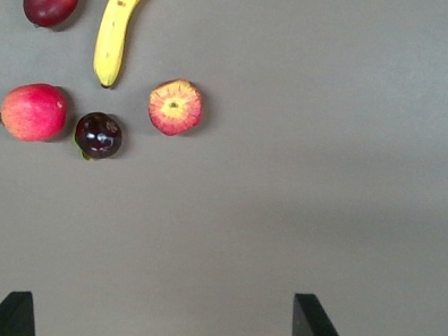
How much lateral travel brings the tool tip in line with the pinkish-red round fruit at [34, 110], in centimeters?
left 18.0 centimetres
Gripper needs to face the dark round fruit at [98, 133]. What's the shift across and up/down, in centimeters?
left 10.6 centimetres and up 4.9 centimetres
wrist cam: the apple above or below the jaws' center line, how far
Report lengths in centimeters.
up 8.3 centimetres
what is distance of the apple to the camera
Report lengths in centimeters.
52.9 centimetres
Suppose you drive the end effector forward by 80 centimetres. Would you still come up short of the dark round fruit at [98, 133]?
no
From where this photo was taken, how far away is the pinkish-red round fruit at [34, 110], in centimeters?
53.4 centimetres
